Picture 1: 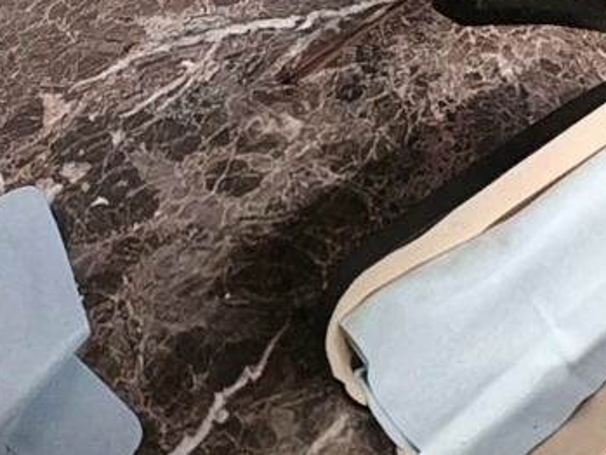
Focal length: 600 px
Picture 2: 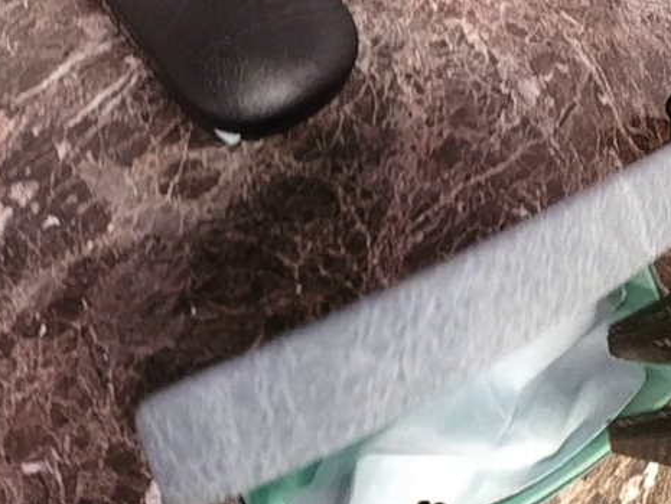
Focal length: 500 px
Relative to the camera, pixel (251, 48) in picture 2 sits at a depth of 13.0 cm.
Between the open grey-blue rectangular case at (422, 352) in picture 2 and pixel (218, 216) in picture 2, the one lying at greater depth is pixel (218, 216) in picture 2.
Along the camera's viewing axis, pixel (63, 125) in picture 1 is 21.0 cm out.
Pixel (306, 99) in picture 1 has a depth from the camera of 22.1 cm.
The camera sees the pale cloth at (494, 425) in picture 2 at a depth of 13.7 cm.
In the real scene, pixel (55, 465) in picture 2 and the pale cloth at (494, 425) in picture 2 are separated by 13.8 cm, point to point.
